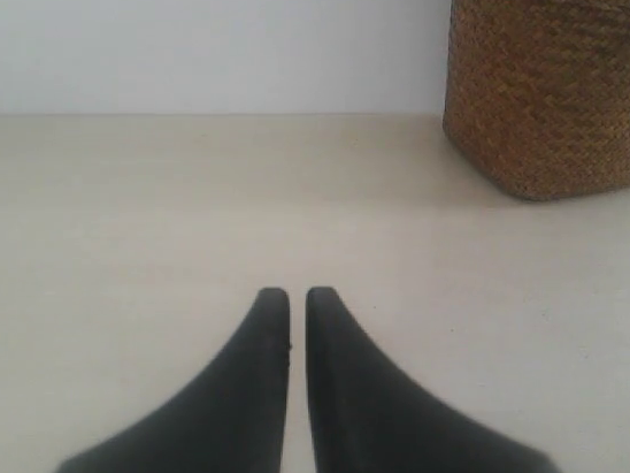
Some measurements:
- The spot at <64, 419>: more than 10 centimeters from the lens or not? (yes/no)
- yes
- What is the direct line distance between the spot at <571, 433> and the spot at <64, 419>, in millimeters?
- About 281 millimeters.
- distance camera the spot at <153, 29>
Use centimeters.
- 61.9 centimeters.
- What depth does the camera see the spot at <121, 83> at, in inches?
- Estimated at 25.8 inches.
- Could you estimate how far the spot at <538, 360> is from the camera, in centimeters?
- The depth is 36.8 centimeters.
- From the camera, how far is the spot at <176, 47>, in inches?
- The spot at <176, 47> sits about 24.9 inches away.
